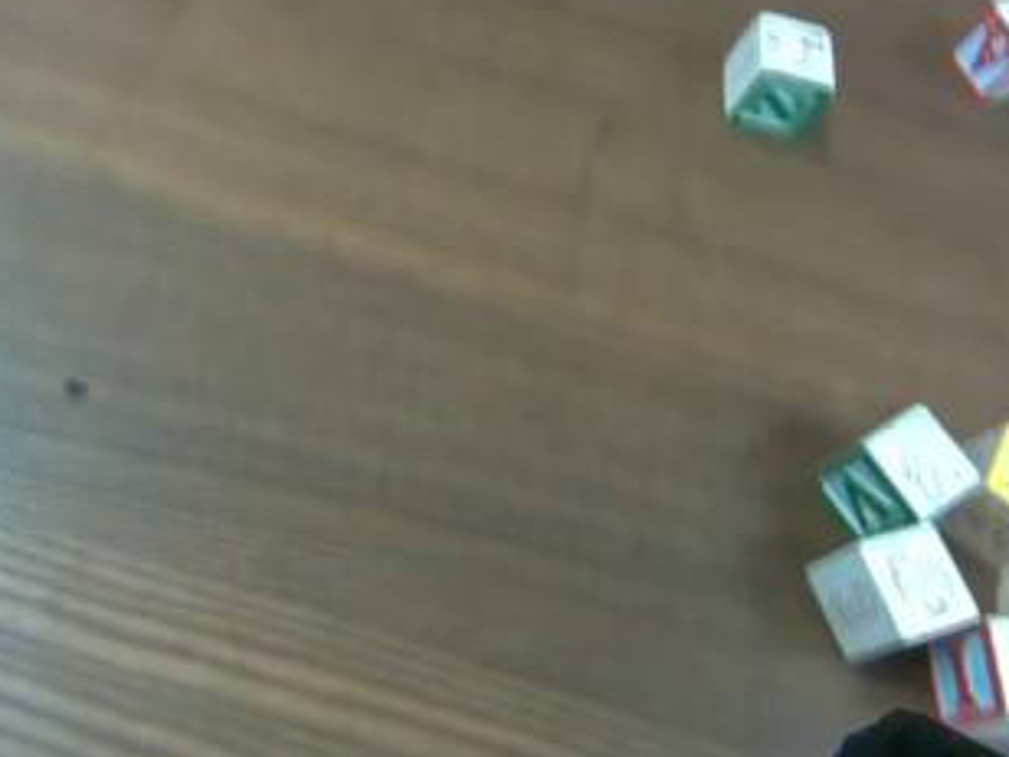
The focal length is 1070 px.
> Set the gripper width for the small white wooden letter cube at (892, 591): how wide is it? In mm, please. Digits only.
40
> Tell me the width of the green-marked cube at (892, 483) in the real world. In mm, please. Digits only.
41
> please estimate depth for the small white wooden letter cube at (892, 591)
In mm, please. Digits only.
307
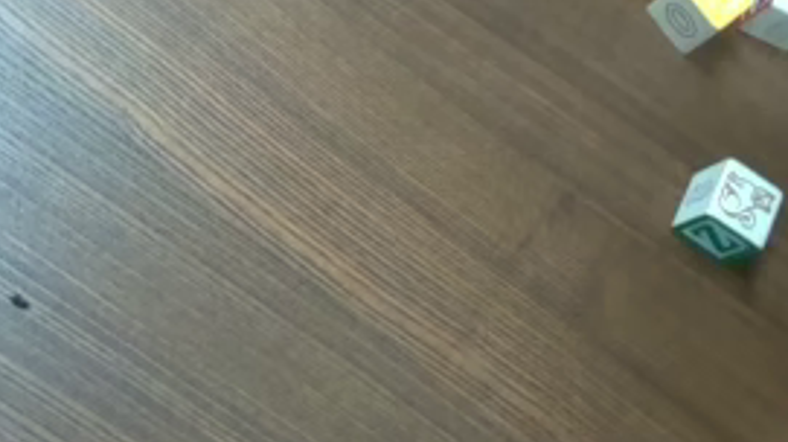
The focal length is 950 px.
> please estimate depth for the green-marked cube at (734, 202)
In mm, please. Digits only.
403
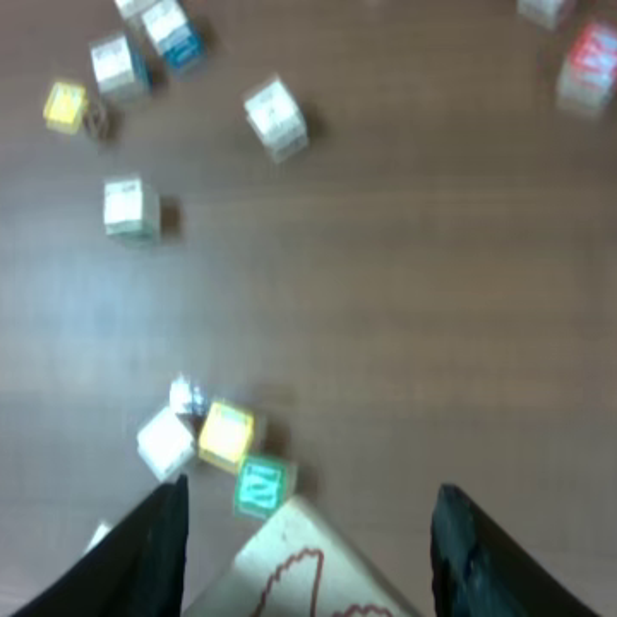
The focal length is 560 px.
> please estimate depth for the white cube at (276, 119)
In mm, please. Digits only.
377
